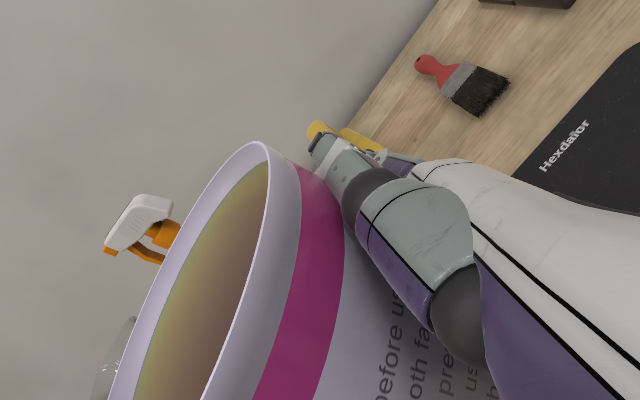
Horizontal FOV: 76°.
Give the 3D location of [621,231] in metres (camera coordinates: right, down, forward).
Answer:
(0.045, 0.005, 0.062)

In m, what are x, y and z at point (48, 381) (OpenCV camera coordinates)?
(-0.497, 0.332, 0.750)

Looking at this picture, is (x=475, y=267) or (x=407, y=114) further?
(x=407, y=114)

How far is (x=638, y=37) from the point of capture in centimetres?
28.7

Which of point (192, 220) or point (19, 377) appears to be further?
point (19, 377)

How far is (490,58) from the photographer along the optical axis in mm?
414

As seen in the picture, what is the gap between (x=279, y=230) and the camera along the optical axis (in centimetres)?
10.4

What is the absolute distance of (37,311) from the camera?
677 millimetres

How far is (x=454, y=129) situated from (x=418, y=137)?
5.2 cm

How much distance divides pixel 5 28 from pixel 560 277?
63.3 cm

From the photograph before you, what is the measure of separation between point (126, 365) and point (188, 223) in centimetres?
6.9

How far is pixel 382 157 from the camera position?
0.563 ft

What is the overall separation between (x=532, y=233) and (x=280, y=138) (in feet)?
1.866

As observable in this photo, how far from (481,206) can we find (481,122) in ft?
1.061

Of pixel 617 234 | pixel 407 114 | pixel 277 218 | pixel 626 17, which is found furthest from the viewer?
pixel 407 114

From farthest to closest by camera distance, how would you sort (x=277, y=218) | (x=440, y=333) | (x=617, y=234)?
(x=277, y=218)
(x=440, y=333)
(x=617, y=234)

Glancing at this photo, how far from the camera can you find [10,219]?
1.960 feet

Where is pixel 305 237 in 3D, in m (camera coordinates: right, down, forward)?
(-0.004, 0.010, 0.110)

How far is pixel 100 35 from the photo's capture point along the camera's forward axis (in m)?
0.513

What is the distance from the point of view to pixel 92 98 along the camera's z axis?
54.4 cm

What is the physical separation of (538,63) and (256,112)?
0.371 meters

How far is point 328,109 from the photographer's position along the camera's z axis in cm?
61.6

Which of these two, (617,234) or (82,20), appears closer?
(617,234)
